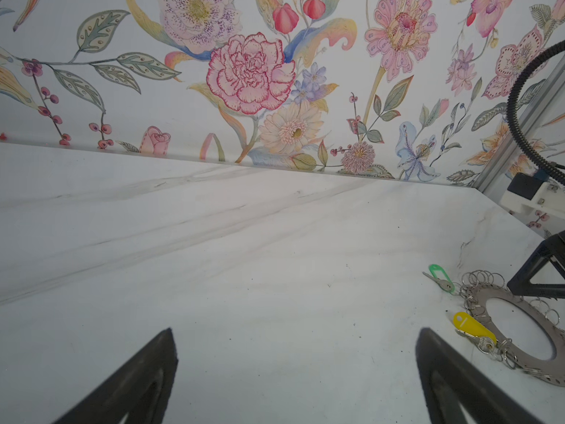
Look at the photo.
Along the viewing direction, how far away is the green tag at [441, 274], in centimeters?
38.0
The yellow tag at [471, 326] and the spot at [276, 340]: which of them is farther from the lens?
yellow tag at [471, 326]
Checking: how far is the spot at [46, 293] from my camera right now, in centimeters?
24.4
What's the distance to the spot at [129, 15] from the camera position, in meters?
0.372
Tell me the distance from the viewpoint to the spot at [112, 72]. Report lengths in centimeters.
40.9
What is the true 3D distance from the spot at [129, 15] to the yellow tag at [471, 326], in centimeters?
63.3
